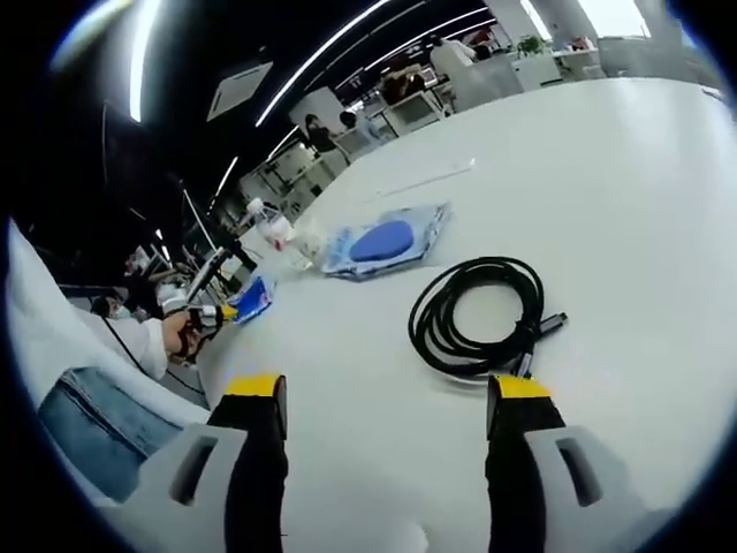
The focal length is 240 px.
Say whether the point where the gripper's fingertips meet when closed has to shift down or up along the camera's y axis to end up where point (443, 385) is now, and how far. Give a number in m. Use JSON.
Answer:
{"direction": "down", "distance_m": 0.032}

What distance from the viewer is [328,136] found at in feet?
10.826

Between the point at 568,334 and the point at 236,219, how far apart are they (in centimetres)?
588.3

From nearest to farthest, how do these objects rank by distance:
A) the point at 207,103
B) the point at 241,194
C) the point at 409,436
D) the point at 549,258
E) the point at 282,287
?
the point at 409,436
the point at 549,258
the point at 282,287
the point at 207,103
the point at 241,194

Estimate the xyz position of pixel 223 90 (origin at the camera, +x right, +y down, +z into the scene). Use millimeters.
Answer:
(-1975, -2253, 1934)

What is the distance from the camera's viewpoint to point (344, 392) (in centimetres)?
21.1

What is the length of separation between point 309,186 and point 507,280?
5153mm

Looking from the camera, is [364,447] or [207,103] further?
[207,103]

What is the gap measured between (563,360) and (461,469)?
98 millimetres

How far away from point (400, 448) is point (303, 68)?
508.9 centimetres

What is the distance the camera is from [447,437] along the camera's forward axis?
0.132m

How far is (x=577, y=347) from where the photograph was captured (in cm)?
11.8

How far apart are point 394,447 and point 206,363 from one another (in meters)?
0.617

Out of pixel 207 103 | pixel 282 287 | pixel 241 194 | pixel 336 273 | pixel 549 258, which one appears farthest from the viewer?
pixel 241 194

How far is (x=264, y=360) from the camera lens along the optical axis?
1.110 ft

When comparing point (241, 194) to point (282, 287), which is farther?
point (241, 194)

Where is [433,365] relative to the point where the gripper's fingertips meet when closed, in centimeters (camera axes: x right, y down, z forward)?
(2.7, 1.5, 3.7)

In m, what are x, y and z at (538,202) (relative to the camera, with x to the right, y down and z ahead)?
(0.183, -0.078, 0.233)

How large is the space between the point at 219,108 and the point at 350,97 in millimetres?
1989

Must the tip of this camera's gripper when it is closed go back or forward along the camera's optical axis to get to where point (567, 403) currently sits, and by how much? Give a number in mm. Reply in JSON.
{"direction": "back", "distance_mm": 29}

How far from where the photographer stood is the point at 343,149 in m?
2.942

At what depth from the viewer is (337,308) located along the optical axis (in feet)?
1.048

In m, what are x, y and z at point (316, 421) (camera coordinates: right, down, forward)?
(-0.064, 0.151, 0.202)

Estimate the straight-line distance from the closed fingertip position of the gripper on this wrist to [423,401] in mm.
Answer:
61

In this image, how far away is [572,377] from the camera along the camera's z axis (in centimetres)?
10.8

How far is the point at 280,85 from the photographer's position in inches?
131.28
